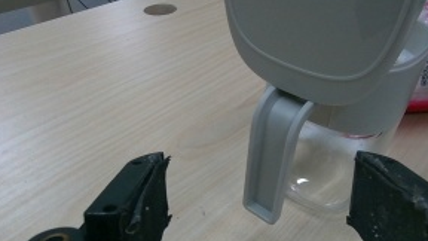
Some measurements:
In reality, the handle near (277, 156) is 2.1 centimeters wide.
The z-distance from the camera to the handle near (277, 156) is 14.6 centimeters.
